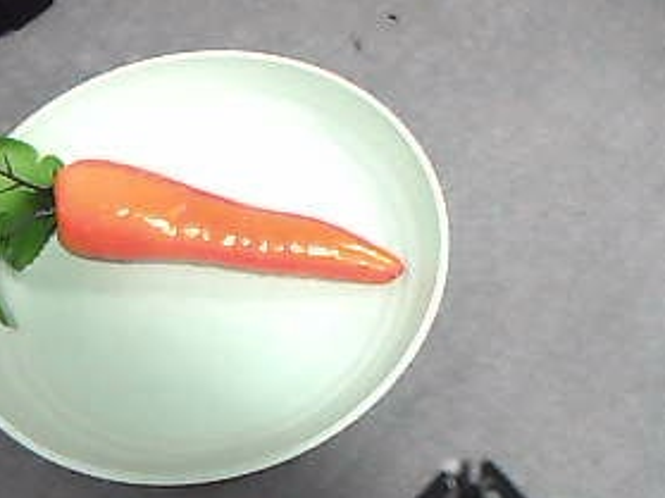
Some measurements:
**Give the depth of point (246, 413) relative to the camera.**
42.9 centimetres.

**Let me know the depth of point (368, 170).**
46.8 centimetres.

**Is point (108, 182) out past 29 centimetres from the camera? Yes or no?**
Yes.

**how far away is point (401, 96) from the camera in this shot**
50.6 centimetres.

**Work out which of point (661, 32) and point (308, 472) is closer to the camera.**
Point (308, 472).

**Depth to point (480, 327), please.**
44.2 centimetres.

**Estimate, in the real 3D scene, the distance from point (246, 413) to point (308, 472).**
3.4 centimetres.

